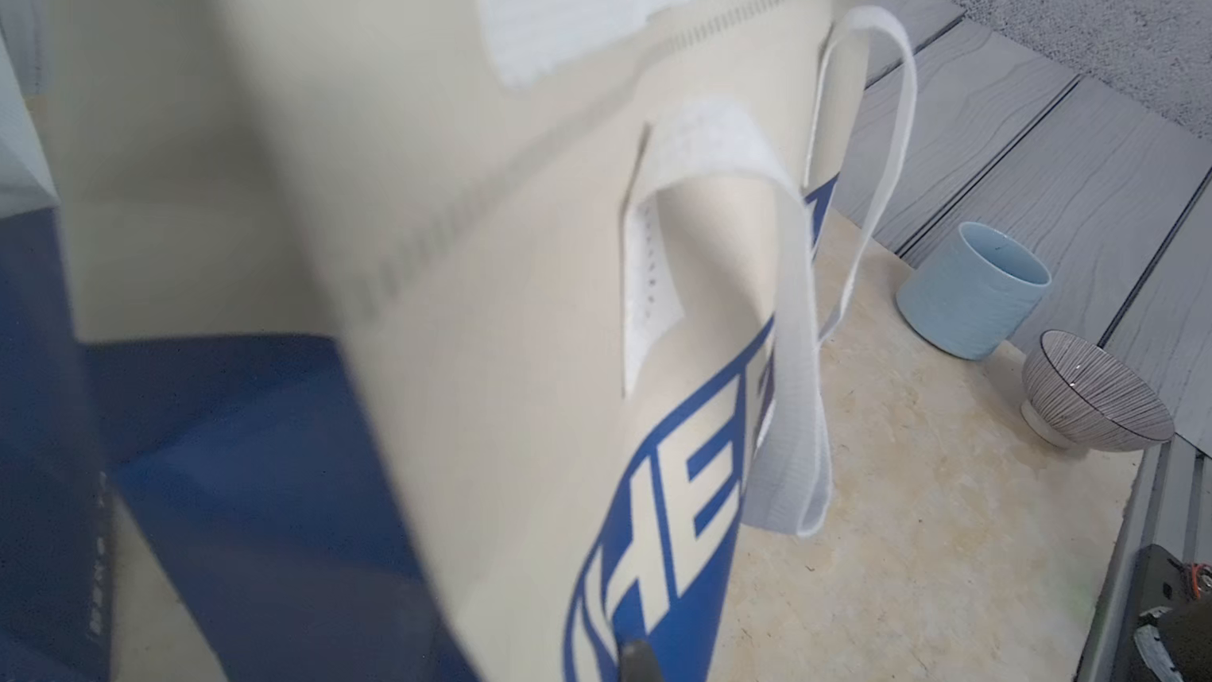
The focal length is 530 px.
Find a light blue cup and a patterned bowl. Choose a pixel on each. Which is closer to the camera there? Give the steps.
Light blue cup: at (976, 288), depth ≈ 47.4 cm
Patterned bowl: at (1087, 404), depth ≈ 41.9 cm
Compare the depths: 41.9 < 47.4
Closer: patterned bowl
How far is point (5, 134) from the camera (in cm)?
15.0
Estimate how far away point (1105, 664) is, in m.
0.33
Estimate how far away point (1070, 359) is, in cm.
47.9
